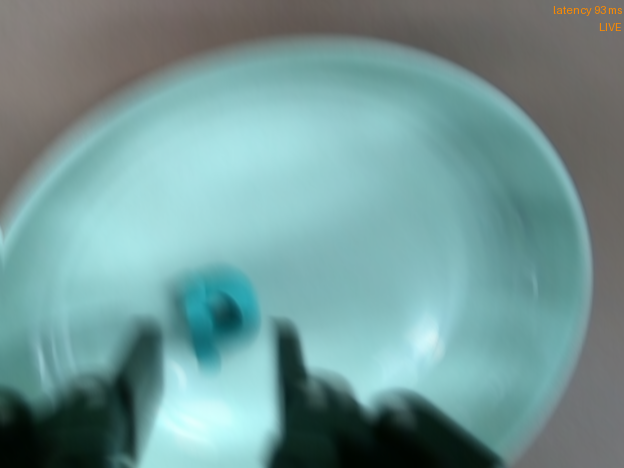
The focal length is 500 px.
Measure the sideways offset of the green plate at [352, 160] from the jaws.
0.043 m right
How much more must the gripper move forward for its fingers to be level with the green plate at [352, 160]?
~0.005 m
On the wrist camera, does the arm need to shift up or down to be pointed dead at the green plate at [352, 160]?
Up
